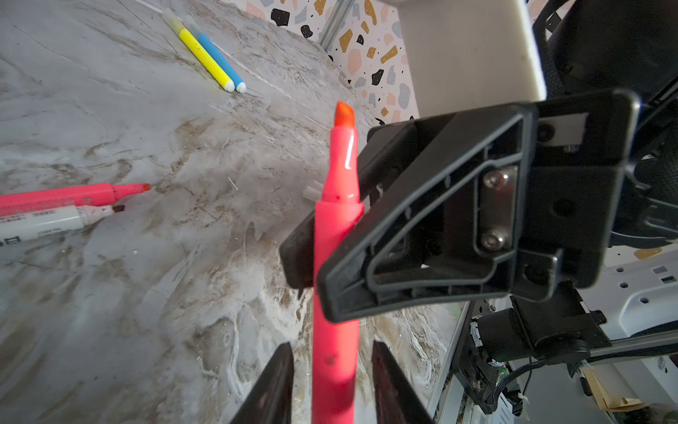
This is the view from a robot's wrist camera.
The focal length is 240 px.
**Question:** Calculate the gripper-frame translation, excluding approach, that aligns the gripper with the white pen near (53, 221).
**Answer:** Move 17.5 cm to the left and 2.2 cm up to align with the white pen near (53, 221).

**Question:** Along the gripper's pointing direction, how far is the fingertip plane from the white pen near (53, 221)?
**Answer:** Approximately 7.5 cm.

